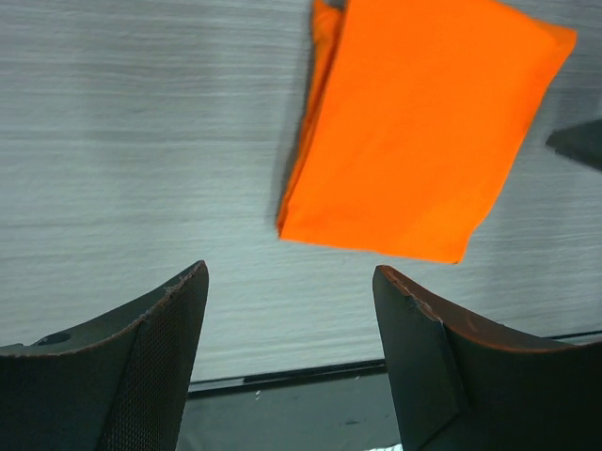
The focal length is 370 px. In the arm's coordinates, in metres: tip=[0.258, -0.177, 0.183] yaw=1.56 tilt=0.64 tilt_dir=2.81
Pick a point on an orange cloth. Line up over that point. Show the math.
Orange cloth: at (427, 89)
Spot straight below the gripper: (248, 195)
Error right in the image ≈ 0.148 m
Error up in the image ≈ 0.086 m
Image right, in the arm's axes = (cos(yaw), sin(yaw)) = (cos(1.56), sin(1.56)) = (0.011, 1.000)
Image up, in the arm's axes = (-sin(yaw), cos(yaw)) = (-1.000, 0.011)
Move = error right × image right + error up × image up = 0.148 × (0.011, 1.000) + 0.086 × (-1.000, 0.011) = (-0.084, 0.149) m
Target = tip + move = (0.258, -0.177) + (-0.084, 0.149) = (0.174, -0.028) m
Distance to move = √((-0.084)² + 0.149²) = 0.171 m
Lined up to begin with (within 0.02 m)? 0.171 ≥ 0.02, so no
